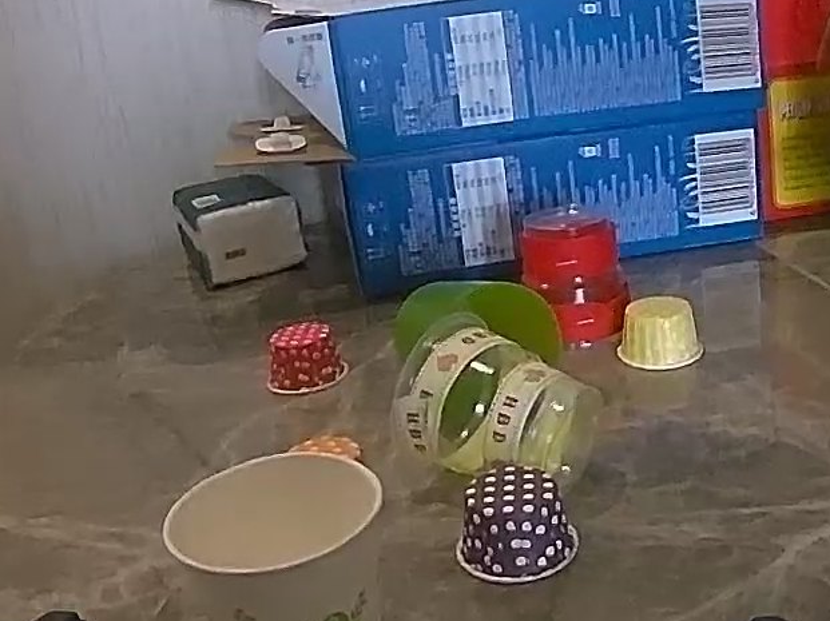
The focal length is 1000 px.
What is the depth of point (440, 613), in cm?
38.7
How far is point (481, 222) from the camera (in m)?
0.721
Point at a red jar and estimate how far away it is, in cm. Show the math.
Location: (572, 273)
Endpoints: (560, 211), (586, 346)
Size in pixels = sqrt((586 - 560)^2 + (346 - 211)^2) = 137 px
True size ≈ 8.4 cm
Distance = focal length * true size / size in pixels = 1000 * 8.4 / 137 = 61.3 cm
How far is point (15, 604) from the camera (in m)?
0.433
